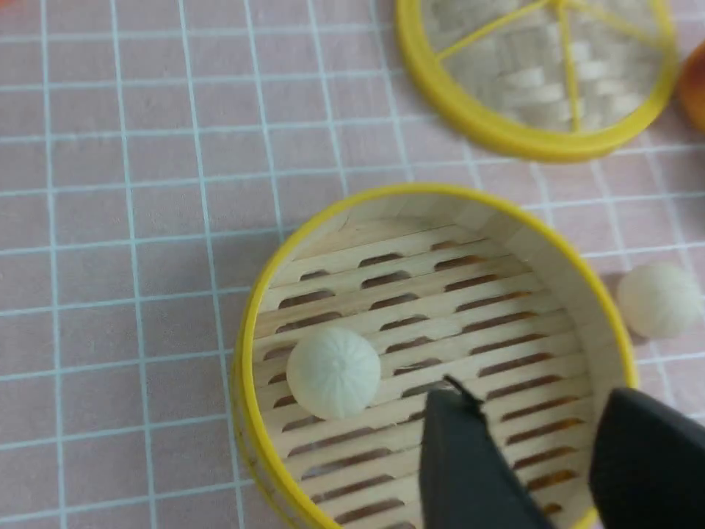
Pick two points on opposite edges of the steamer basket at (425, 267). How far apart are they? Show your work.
Real size ≈ 22.5 cm
Opposite edges: (235, 356), (631, 356)
Size in the image = 631 − 235 = 396 px
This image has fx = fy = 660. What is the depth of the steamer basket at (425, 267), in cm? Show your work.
Depth = focal length × real size / size in the image = 660 × 22.5 / 396 = 37.5 cm
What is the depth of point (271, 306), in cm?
38.7
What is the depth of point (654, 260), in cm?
46.7
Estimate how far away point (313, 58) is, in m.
0.486
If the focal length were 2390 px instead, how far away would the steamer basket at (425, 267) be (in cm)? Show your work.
Depth = focal length × real size / size in the image = 2390 × 22.5 / 396 = 135.8 cm
